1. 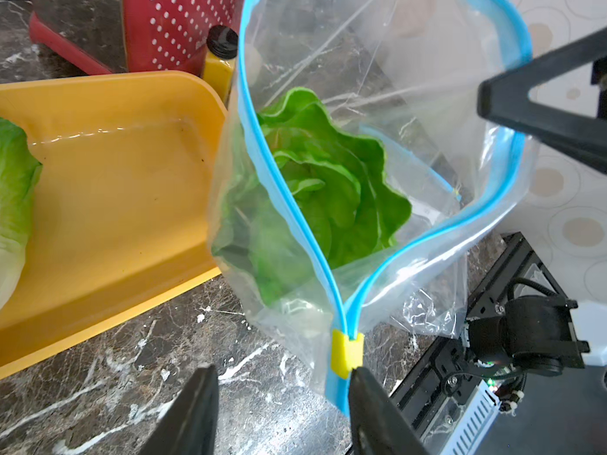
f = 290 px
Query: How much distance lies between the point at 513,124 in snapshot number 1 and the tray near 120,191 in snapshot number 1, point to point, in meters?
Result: 0.379 m
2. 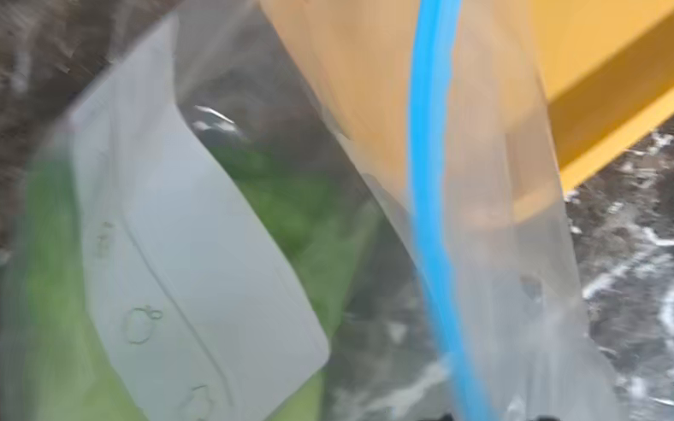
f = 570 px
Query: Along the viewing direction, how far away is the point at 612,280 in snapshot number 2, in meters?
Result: 0.271 m
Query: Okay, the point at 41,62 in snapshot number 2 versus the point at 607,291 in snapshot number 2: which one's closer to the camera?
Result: the point at 607,291 in snapshot number 2
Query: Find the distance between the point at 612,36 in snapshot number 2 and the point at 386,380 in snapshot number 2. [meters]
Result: 0.207 m
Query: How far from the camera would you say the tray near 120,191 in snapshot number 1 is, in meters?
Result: 0.342 m
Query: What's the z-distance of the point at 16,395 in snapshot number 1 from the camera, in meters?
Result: 0.249 m
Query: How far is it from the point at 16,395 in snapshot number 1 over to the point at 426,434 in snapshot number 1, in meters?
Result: 0.470 m
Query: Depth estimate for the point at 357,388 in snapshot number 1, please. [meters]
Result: 0.087 m
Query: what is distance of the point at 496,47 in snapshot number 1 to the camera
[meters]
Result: 0.147 m
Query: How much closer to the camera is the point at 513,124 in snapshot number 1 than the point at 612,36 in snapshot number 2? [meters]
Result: 0.149 m
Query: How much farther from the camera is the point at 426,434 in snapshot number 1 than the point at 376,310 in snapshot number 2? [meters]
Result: 0.117 m
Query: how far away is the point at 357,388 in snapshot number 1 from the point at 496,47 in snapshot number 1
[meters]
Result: 0.159 m
